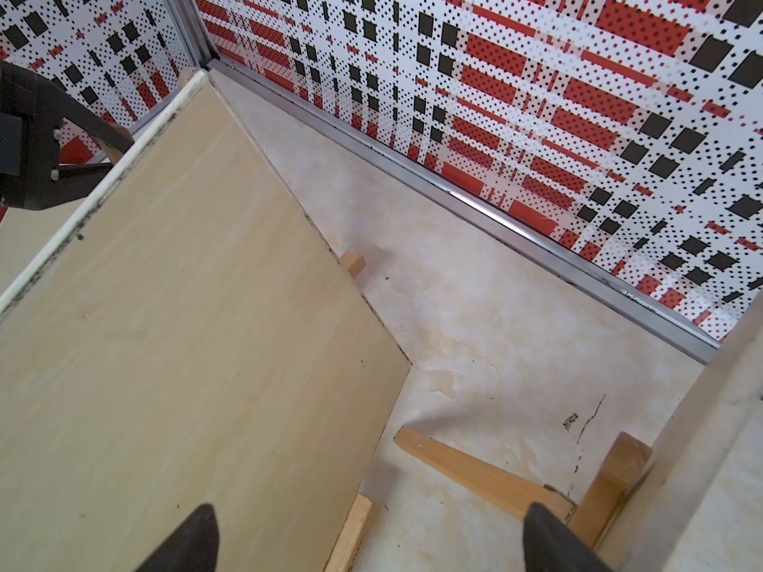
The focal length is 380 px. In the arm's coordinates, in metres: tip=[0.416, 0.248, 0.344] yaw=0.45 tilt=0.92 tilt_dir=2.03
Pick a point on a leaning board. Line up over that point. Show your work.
Leaning board: pixel (146, 333)
Where the gripper would land: (366, 518)
Gap right in the picture ≈ -0.103 m
Gap up in the picture ≈ 0.072 m
Picture right, in the arm's axes = (cos(yaw), sin(yaw)) = (cos(0.45), sin(0.45)) = (0.900, 0.435)
Picture up, in the arm's axes = (-sin(yaw), cos(yaw)) = (-0.435, 0.900)
Move = gap right × picture right + gap up × picture up = -0.103 × (0.900, 0.435) + 0.072 × (-0.435, 0.900) = (-0.124, 0.020) m
New position = tip + move = (0.416, 0.248) + (-0.124, 0.020) = (0.292, 0.268) m
Distance to move = √((-0.124)² + 0.020²) = 0.126 m
Already lined up (within 0.02 m)? 0.126 ≥ 0.02, so no
